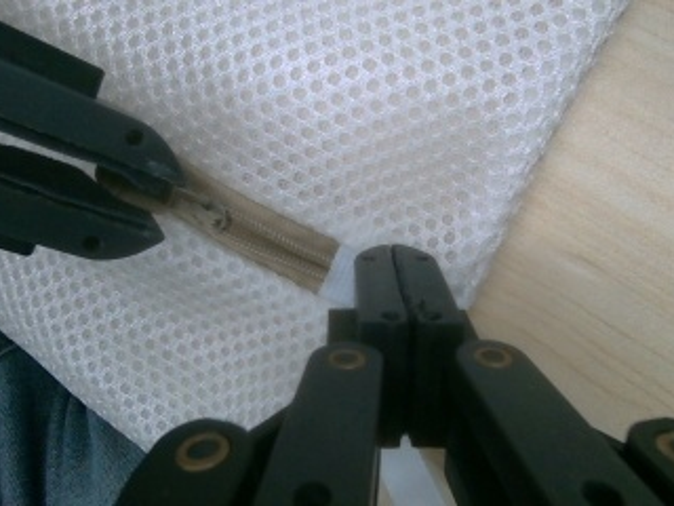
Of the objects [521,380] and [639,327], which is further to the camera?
[639,327]

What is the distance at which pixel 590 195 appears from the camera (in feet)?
0.33

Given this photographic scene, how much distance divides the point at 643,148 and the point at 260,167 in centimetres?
8.9

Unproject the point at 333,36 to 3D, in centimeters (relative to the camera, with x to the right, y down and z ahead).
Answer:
(-0.1, -5.3, 11.2)

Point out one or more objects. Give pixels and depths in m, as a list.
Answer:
- tan woven zipper (266, 241): 0.119 m

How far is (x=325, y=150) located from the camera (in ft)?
0.37

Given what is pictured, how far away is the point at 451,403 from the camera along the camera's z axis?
2.73 inches

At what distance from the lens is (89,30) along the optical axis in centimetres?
12.8

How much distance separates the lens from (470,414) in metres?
0.06

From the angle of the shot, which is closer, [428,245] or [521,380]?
[521,380]

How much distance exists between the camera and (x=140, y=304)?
130 mm

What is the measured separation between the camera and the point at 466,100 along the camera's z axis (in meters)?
0.10

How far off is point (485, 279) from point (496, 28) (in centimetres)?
5.7

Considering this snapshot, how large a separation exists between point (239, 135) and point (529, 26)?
0.07 m

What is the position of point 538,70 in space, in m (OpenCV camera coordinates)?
(0.044, -0.040, 0.099)

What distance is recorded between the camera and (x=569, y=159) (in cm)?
10.1
